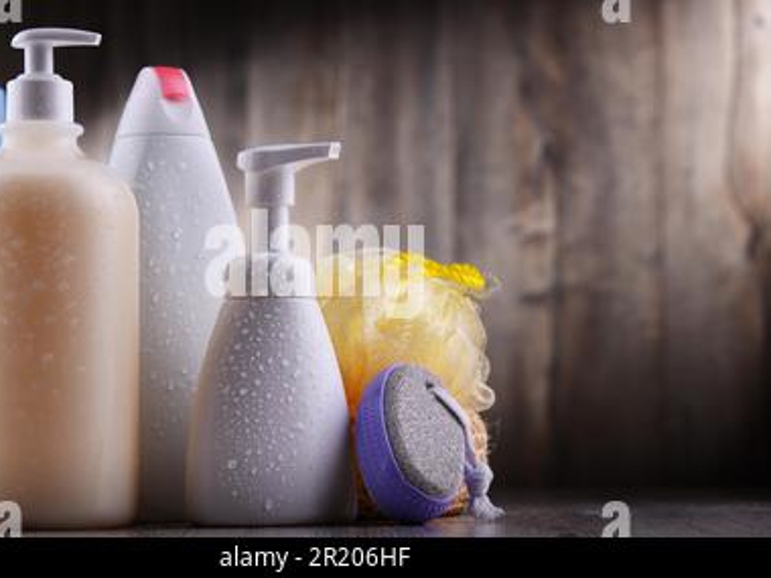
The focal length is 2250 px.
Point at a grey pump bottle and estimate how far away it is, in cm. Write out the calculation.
Position in the image: (272, 378)
Opposite edges: (268, 524), (276, 147)
Size in pixels = √((276 - 268)² + (524 - 147)²) = 377 px
Actual size ≈ 16.0 cm
Depth = focal length × actual size / size in pixels = 2250 × 16.0 / 377 = 95.5 cm
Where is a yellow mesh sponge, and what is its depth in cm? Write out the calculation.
Position in the image: (406, 321)
Opposite edges: (317, 276), (487, 359)
Size in pixels = √((487 - 317)² + (359 - 276)²) = 189 px
Actual size ≈ 8.8 cm
Depth = focal length × actual size / size in pixels = 2250 × 8.8 / 189 = 104.8 cm
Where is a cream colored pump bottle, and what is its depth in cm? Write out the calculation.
Position in the image: (37, 321)
Opposite edges: (37, 528), (41, 29)
Size in pixels = √((41 - 37)² + (528 - 29)²) = 499 px
Actual size ≈ 20.6 cm
Depth = focal length × actual size / size in pixels = 2250 × 20.6 / 499 = 92.9 cm
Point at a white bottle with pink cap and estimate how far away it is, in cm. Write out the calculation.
Position in the image: (171, 266)
Opposite edges: (171, 71), (171, 518)
Size in pixels = 518 - 71 = 447 px
Actual size ≈ 19.7 cm
Depth = focal length × actual size / size in pixels = 2250 × 19.7 / 447 = 99.2 cm
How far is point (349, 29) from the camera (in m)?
1.316
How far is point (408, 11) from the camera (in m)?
1.322
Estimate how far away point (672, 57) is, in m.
1.337
